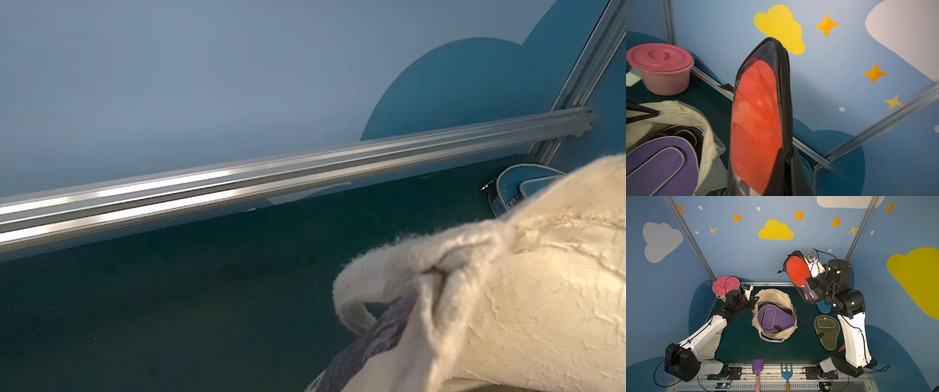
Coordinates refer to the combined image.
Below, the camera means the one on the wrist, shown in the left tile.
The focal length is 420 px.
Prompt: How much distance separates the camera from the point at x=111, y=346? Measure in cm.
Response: approx. 37.4 cm

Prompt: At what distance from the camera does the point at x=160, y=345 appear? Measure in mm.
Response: approx. 379 mm

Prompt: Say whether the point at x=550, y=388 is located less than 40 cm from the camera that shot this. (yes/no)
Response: yes

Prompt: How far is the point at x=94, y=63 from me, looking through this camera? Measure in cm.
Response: approx. 38.5 cm

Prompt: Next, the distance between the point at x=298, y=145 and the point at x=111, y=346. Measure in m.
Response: approx. 0.273 m

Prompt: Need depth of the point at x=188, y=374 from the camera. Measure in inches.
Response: approx. 14.3 in

